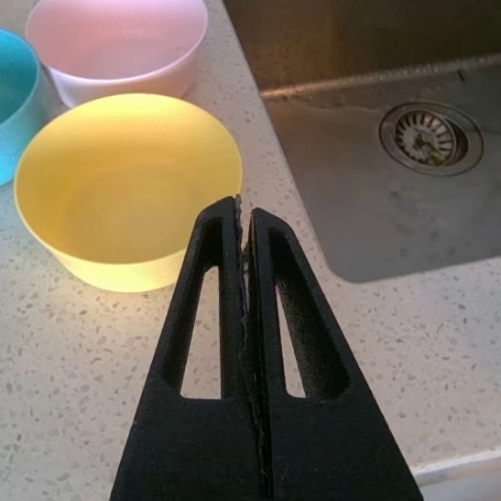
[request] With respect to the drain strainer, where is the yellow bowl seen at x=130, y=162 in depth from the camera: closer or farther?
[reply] Closer
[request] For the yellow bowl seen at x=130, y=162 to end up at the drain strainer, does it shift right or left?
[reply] Right
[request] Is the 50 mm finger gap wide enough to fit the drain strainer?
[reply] No
